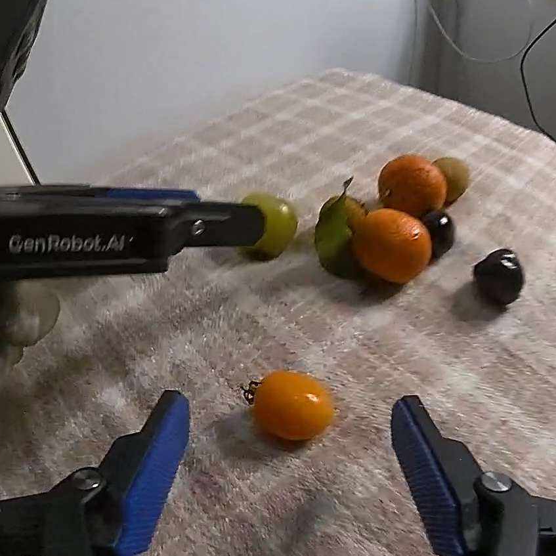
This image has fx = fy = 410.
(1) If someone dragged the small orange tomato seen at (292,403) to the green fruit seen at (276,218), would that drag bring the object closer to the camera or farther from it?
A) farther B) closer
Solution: A
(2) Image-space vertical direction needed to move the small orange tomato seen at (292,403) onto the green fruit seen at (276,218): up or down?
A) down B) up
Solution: B
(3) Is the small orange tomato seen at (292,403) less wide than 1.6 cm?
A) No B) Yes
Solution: A
